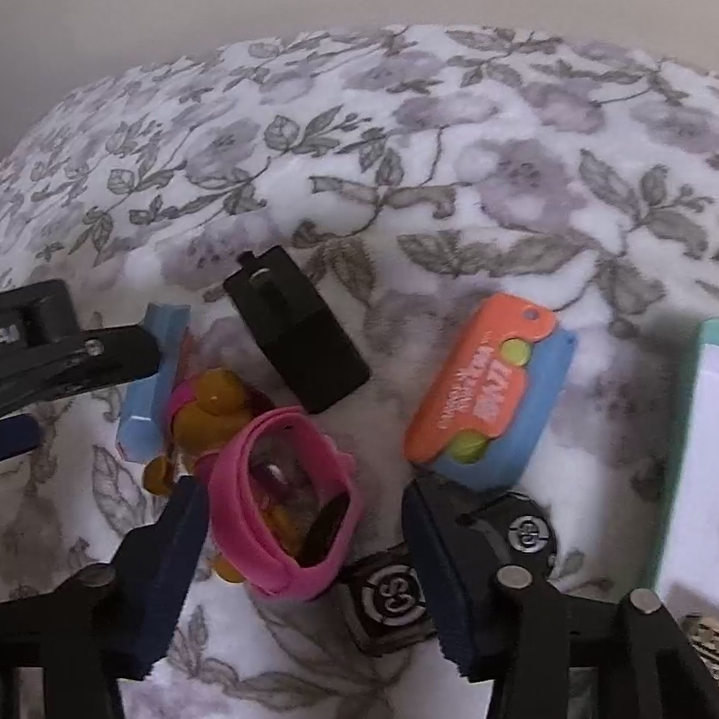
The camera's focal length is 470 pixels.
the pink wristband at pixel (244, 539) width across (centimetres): 4.8
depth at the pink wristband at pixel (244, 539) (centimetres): 11.6
